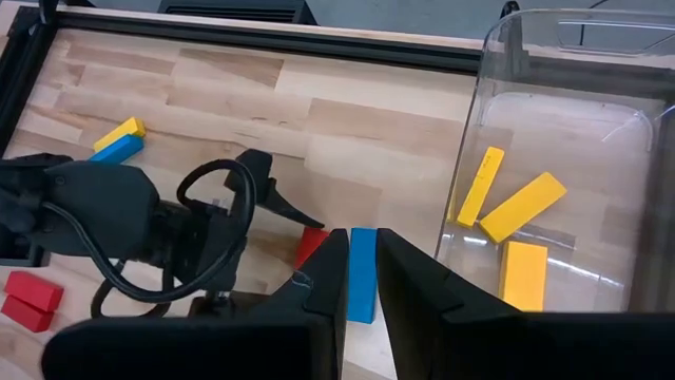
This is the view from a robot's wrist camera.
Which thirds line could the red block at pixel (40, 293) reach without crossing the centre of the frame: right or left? Left.
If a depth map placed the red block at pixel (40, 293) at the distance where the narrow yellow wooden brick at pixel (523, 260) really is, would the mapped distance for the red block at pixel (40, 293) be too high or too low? Too low.
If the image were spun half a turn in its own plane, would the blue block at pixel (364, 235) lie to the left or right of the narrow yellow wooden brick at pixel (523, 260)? Right.
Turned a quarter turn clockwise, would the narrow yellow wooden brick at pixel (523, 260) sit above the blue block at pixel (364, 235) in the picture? No.
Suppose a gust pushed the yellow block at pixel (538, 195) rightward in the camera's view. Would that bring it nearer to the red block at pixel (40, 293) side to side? No.
